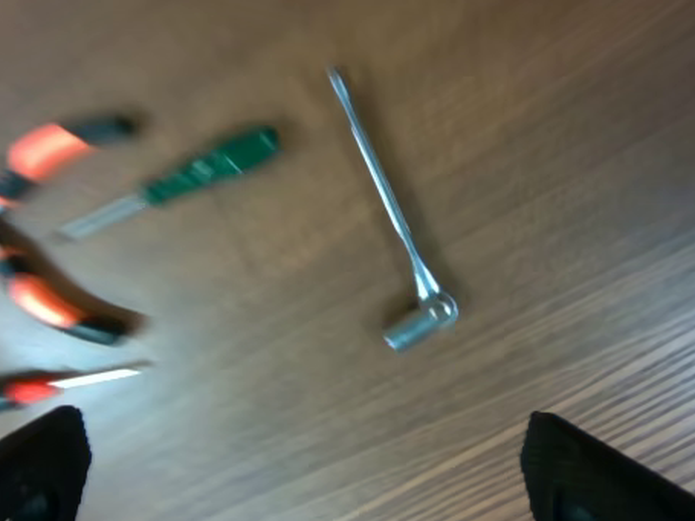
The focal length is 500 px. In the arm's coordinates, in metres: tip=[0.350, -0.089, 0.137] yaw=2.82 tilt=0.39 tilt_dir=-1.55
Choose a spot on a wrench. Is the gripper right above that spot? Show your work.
Wrench: pixel (388, 208)
Spot straight below the gripper: (348, 304)
Offset right in the picture ≈ 0.018 m
Offset up in the picture ≈ 0.046 m
Picture right, in the arm's axes = (cos(yaw), sin(yaw)) = (cos(2.82), sin(2.82)) = (-0.949, 0.316)
Picture up, in the arm's axes = (-sin(yaw), cos(yaw)) = (-0.316, -0.949)
Move = offset right * picture right + offset up * picture up = 0.018 * (-0.949, 0.316) + 0.046 * (-0.316, -0.949) = (-0.032, -0.038) m
New position = tip + move = (0.350, -0.089) + (-0.032, -0.038) = (0.318, -0.127) m
Distance to move = sqrt((-0.032)^2 + (-0.038)^2) = 0.050 m
Lined up (within 0.02 m)? 0.050 >= 0.02, so no
